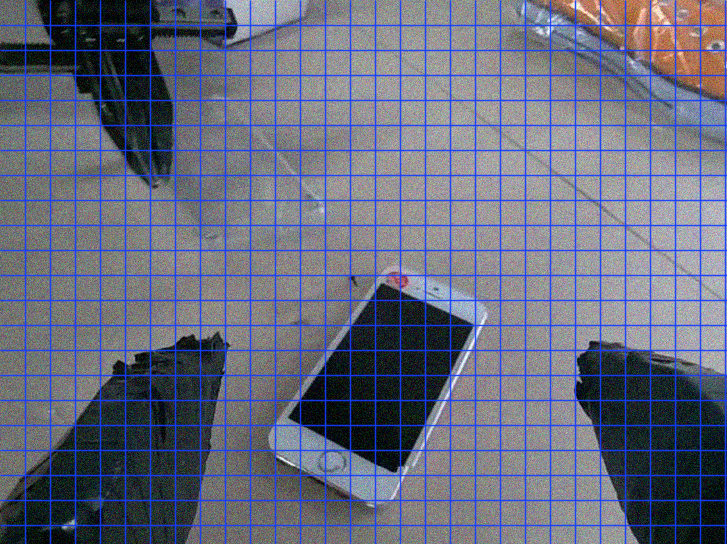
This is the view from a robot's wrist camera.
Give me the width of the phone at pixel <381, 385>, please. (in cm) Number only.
5.5
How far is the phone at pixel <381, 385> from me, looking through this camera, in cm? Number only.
22.6
